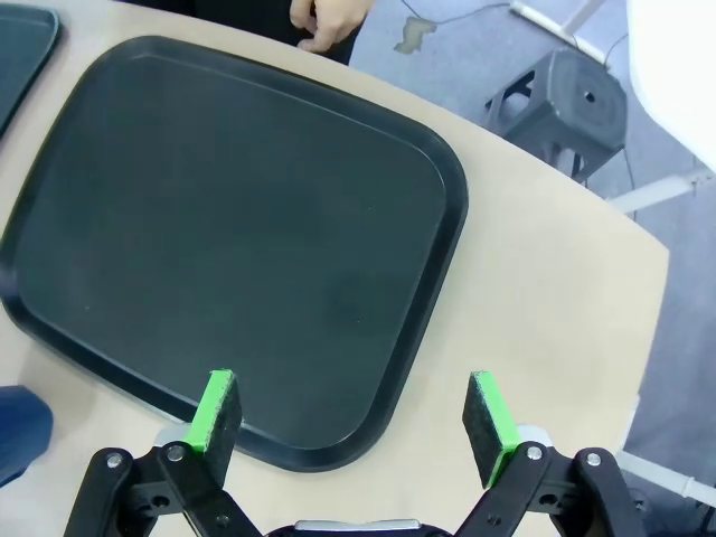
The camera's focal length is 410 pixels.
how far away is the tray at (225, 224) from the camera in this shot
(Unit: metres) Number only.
0.279
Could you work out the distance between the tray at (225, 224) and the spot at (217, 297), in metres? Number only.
0.052
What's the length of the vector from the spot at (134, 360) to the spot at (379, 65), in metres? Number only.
1.274
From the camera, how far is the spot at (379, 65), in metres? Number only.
1.241
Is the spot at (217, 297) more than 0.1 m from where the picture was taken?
Yes
